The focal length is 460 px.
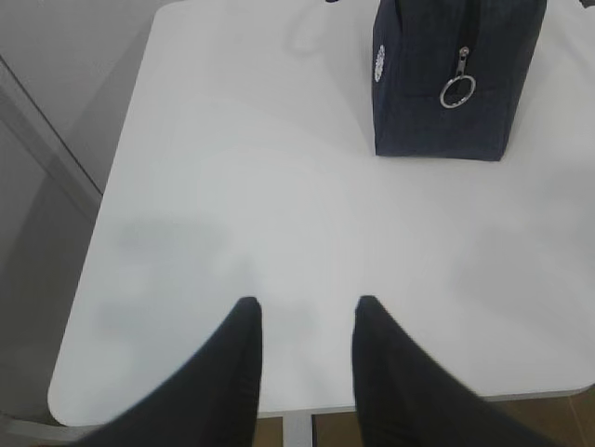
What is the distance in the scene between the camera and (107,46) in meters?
0.72

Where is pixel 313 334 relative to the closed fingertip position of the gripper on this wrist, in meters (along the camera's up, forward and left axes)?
(-0.065, 0.244, -0.010)

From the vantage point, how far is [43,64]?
72.3cm

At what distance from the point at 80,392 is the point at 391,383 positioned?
0.35 metres

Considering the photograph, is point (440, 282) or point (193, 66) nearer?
point (440, 282)

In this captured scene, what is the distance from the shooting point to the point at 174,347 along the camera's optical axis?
0.37 meters

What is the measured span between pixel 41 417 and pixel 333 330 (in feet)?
2.31

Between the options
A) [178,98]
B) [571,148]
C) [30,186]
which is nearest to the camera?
[571,148]

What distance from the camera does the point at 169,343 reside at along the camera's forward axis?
0.37 m

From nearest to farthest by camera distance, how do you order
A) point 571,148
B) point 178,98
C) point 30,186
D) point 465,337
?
point 465,337 < point 571,148 < point 178,98 < point 30,186

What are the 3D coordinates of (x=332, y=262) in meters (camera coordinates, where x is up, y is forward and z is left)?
(-0.047, 0.400, -0.031)

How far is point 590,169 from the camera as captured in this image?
426 mm

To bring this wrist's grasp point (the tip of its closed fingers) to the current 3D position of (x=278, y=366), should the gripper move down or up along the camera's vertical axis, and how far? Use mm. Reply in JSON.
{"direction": "down", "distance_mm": 86}

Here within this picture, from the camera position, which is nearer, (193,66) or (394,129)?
(394,129)

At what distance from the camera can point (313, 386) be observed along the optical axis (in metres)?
0.34

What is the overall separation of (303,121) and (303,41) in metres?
0.15

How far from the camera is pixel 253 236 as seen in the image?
0.43 metres

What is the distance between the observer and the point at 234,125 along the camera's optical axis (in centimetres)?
52.2

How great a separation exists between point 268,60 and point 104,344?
0.38m

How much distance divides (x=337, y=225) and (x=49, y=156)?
2.140 feet

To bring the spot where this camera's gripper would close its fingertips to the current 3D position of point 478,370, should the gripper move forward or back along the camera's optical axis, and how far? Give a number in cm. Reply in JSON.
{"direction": "forward", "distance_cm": 21.3}

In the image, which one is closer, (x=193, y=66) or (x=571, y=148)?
(x=571, y=148)

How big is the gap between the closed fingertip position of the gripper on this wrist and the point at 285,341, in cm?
25.3

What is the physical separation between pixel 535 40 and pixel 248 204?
0.28 meters

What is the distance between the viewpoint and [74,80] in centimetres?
75.5

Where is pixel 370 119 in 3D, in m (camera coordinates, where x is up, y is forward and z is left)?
(0.097, 0.502, -0.080)

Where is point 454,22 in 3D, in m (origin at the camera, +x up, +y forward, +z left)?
(0.140, 0.348, -0.118)
